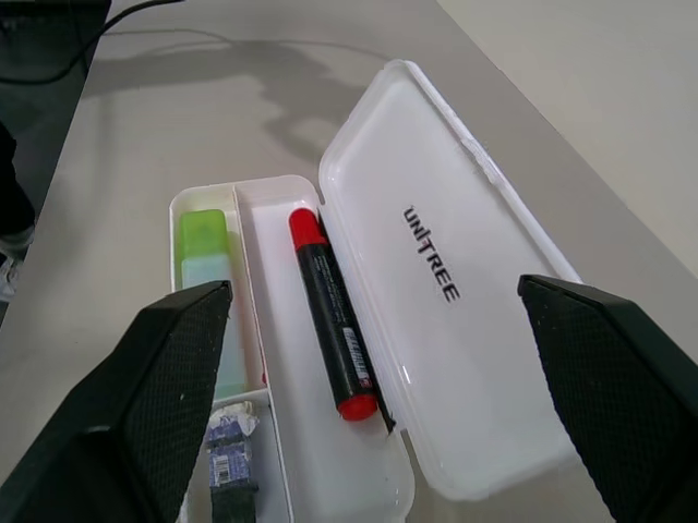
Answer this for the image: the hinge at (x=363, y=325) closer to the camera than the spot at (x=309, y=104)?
Yes
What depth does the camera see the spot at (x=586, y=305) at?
~7.7 cm
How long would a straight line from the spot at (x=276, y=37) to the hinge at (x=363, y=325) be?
~37.4 cm
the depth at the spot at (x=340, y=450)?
~18.2 cm
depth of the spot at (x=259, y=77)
~39.9 cm
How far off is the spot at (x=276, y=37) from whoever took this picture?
~45.4 cm
